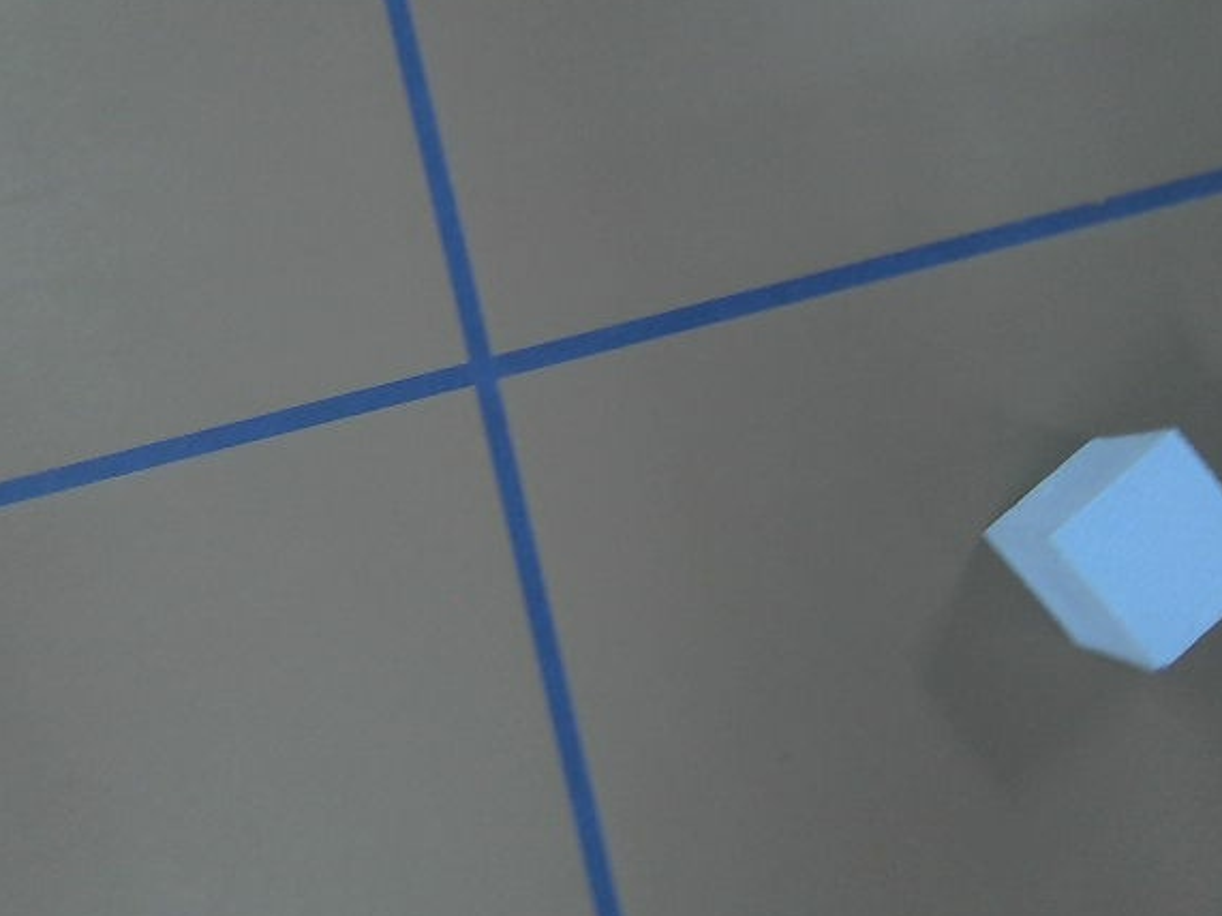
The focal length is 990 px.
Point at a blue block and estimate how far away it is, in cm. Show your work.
Pixel: (1131, 542)
Endpoints: (1064, 463), (1207, 630)
Apparent span = √((1207 - 1064)² + (630 - 463)²) = 220 px
Real span ≈ 8.1 cm
Distance = focal length × real span / apparent span = 990 × 8.1 / 220 = 36.5 cm
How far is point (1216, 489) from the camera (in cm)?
34.1
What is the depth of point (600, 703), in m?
0.408
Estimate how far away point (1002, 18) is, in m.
0.423
